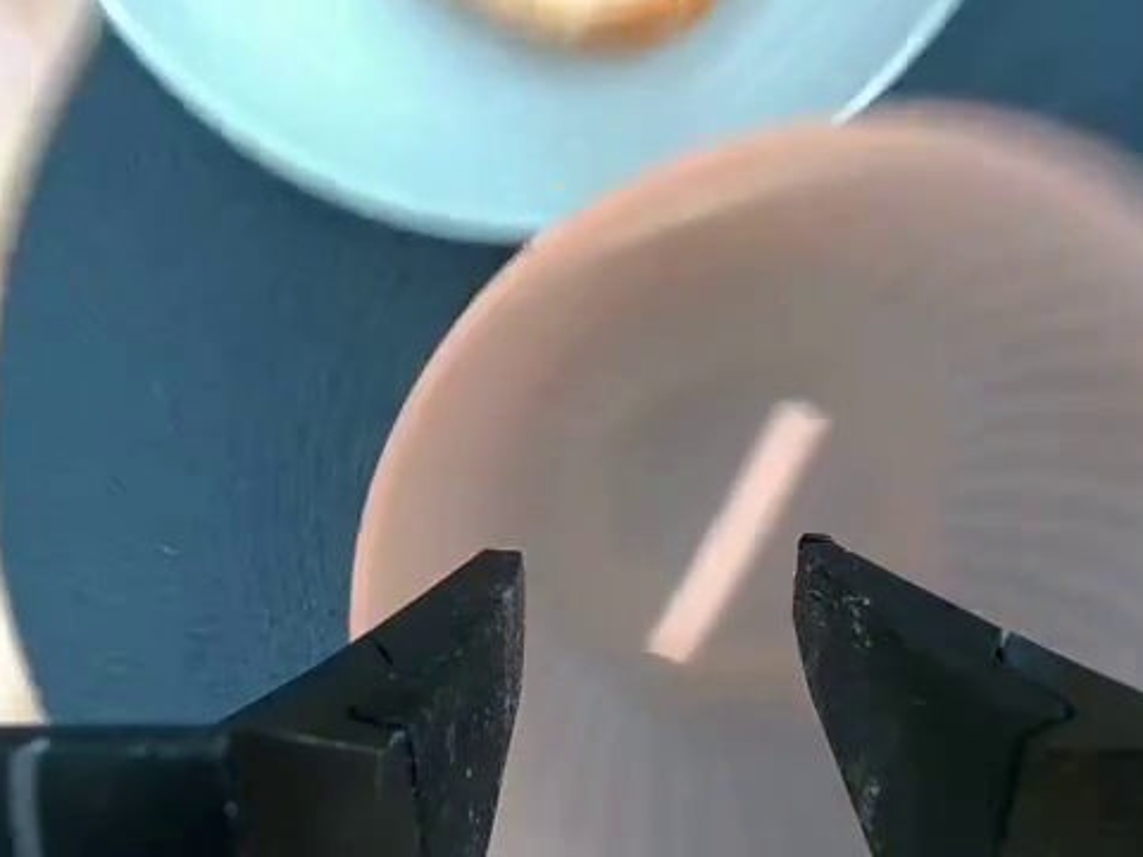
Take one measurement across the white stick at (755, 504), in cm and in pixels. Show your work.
Physical size ≈ 7.5 cm
Edges: (670, 660), (810, 405)
Size in the image = sqrt((810 - 670)^2 + (660 - 405)^2) = 291 px
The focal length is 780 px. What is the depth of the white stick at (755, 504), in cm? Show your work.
Distance = focal length * physical size / size in the image = 780 * 7.5 / 291 = 20.1 cm
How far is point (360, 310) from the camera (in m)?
0.18
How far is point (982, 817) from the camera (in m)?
0.06
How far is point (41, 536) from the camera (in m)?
0.19
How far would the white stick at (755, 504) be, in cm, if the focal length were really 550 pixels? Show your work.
Distance = focal length * physical size / size in the image = 550 * 7.5 / 291 = 14.2 cm
